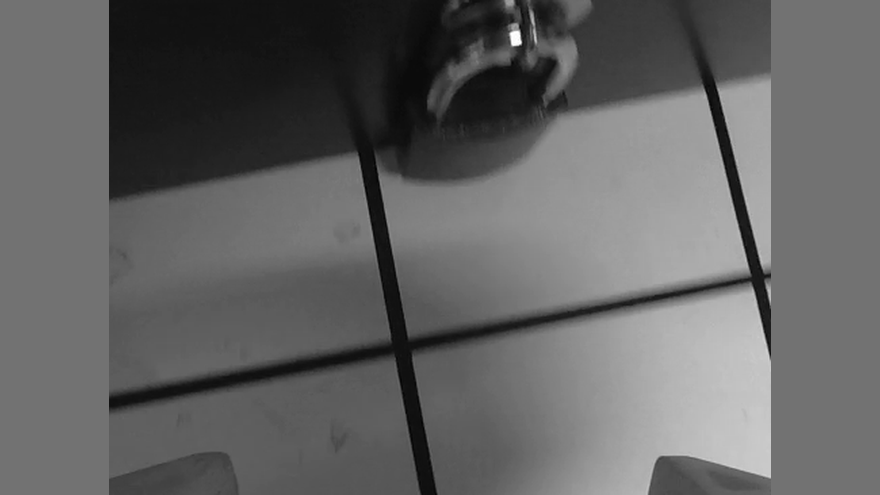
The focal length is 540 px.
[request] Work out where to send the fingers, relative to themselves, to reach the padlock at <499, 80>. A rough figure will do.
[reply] right: 10 millimetres, then up: 63 millimetres, then forward: 33 millimetres
